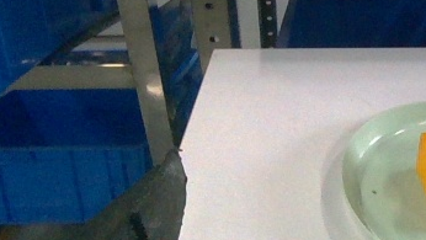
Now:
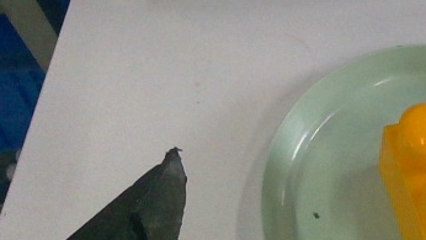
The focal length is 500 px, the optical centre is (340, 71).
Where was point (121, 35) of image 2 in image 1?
[241, 90]
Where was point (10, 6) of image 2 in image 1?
[141, 83]
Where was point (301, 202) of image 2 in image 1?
[364, 184]
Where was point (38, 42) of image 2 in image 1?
[152, 115]
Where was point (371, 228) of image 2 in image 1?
[410, 201]
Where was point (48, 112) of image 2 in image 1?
[195, 129]
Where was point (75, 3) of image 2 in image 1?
[209, 70]
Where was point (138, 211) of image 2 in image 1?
on the gripper
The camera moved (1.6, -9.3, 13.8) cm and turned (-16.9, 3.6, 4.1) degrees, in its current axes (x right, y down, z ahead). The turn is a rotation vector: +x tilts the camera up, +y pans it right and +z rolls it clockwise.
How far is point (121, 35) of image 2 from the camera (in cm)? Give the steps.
Match in image 1: (241, 90)
Lens distortion: small
With the camera's turn undone = (241, 90) rotated by (16.9, -3.6, -4.1) degrees = (200, -52)
Shift in y = -52 - 35 = -87 px
Pixels from centre = -52 - 71 = -123 px
Depth = (focal length * move down - pixels from centre * move ahead) / shift = (500 * (-9.3) - (-123) * 13.8) / (-87) = (-4650 - (-1697.4)) / (-87) = -2952.6 / (-87) = 33.9 cm
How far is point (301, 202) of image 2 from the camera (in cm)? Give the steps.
Match in image 1: (364, 184)
Lens distortion: small
With the camera's turn undone = (364, 184) rotated by (16.9, -3.6, -4.1) degrees = (335, 34)
Shift in y = 34 - 202 = -168 px
Pixels from centre = 34 - 71 = -37 px
Depth = (focal length * move down - pixels from centre * move ahead) / shift = (500 * (-9.3) - (-37) * 13.8) / (-168) = (-4650 - (-510.6)) / (-168) = -4139.4 / (-168) = 24.6 cm
